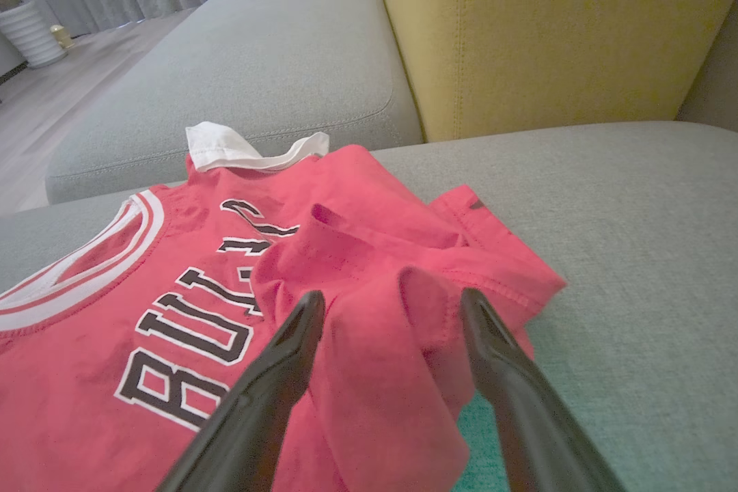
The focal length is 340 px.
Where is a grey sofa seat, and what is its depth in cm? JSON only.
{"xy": [281, 69], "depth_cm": 49.0}
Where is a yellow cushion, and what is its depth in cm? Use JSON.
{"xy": [521, 63], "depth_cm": 33.9}
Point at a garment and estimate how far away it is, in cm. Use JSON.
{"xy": [100, 357], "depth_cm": 16.6}
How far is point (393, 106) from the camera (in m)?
0.460
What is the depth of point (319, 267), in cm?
15.6
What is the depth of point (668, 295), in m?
0.172
